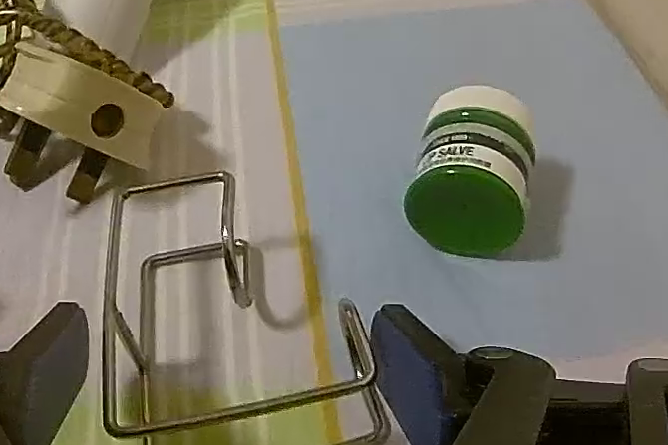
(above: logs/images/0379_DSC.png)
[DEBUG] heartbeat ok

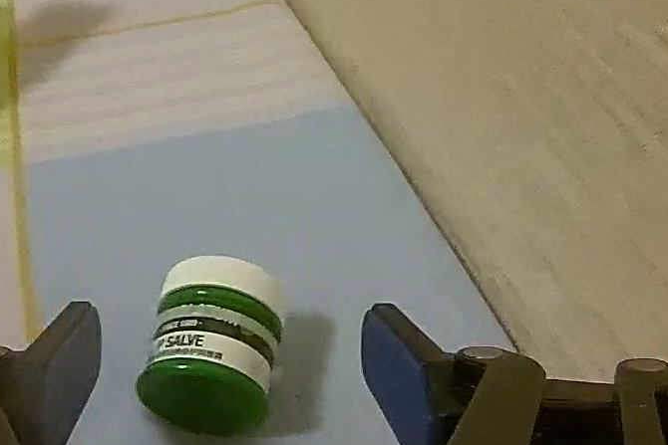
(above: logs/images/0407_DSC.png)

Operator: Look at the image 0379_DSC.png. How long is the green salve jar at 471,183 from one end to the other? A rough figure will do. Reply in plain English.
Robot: Maybe 4 centimetres.
